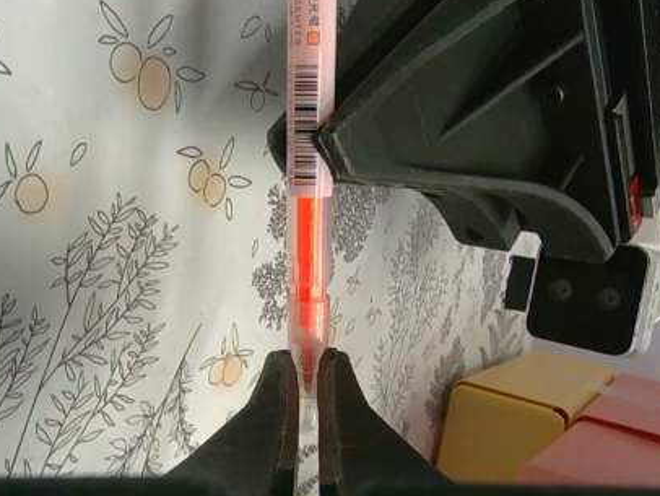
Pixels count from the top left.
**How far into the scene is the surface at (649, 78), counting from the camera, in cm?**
Maybe 18.4 cm.

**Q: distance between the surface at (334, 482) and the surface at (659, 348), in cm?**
About 57.9 cm.

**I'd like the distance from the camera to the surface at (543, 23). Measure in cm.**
Depth: 16.9 cm.

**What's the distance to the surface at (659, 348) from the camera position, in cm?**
I'd estimate 56.9 cm.

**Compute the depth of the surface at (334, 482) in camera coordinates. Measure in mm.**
It's about 74 mm away.

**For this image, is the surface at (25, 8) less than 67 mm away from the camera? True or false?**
false

